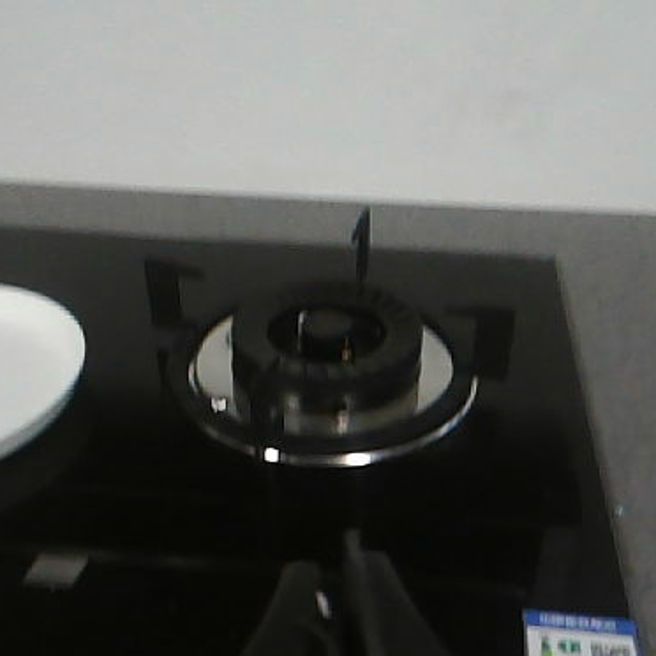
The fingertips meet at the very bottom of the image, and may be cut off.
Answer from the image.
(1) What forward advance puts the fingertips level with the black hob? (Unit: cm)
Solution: 23.0 centimetres
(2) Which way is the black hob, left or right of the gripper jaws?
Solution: Left
